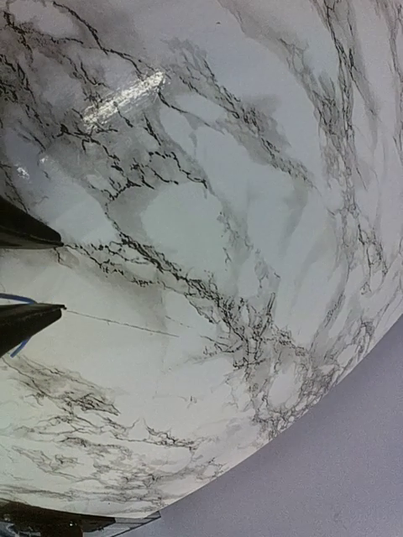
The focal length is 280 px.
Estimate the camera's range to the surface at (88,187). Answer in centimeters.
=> 12.1 cm
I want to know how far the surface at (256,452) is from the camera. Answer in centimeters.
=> 42.8 cm
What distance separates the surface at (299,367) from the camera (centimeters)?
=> 29.6 cm
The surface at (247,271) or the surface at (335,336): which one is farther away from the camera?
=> the surface at (335,336)
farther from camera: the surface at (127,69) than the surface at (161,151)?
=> nope
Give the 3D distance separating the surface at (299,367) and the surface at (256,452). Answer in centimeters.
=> 25.0 cm
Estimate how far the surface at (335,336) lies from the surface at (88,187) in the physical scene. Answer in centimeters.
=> 30.5 cm
